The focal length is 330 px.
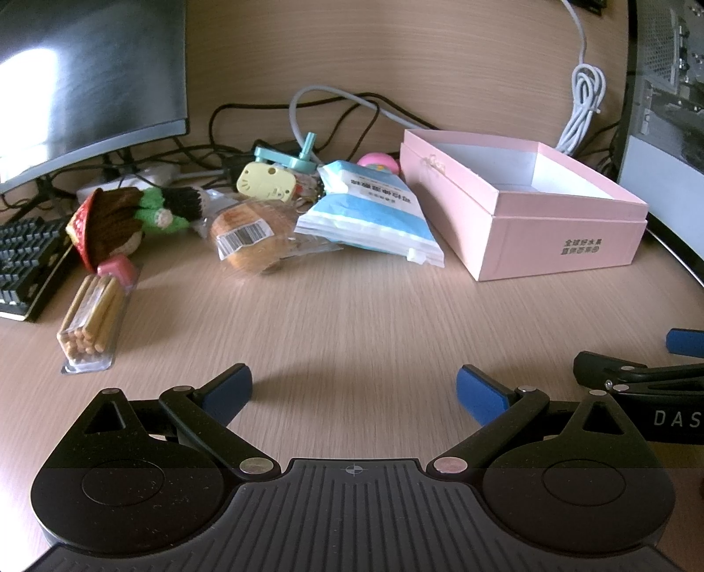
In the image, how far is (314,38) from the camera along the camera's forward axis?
13.16 inches

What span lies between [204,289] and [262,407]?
0.107 m

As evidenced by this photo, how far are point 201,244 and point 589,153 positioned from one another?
1.863ft

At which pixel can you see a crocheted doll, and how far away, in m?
(119,220), 0.214 m

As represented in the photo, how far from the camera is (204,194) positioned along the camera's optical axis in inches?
10.93

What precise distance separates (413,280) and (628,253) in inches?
9.15

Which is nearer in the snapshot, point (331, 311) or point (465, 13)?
point (331, 311)

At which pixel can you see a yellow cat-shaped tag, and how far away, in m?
[264,183], 0.302 m

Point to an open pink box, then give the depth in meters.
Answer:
[555, 247], 0.225 meters

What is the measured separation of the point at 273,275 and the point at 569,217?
0.228 meters

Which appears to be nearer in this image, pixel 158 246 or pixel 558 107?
pixel 158 246

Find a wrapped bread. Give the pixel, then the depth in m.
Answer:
[251, 233], 0.221 m

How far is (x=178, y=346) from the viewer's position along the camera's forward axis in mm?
171

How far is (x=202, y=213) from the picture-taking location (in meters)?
0.270

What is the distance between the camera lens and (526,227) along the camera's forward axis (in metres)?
0.212

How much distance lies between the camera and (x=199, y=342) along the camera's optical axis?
175mm

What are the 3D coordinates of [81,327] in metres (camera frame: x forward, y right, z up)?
(0.152, -0.168, -0.024)

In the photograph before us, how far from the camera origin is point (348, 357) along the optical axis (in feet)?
0.561

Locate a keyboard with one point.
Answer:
[27, 269]

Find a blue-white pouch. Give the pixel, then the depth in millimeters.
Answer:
(370, 211), 236 millimeters

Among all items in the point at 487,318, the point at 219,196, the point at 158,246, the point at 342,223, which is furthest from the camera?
the point at 219,196

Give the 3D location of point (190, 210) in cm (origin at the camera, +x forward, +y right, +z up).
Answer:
(25.7, -14.1, 6.7)

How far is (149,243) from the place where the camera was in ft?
0.872
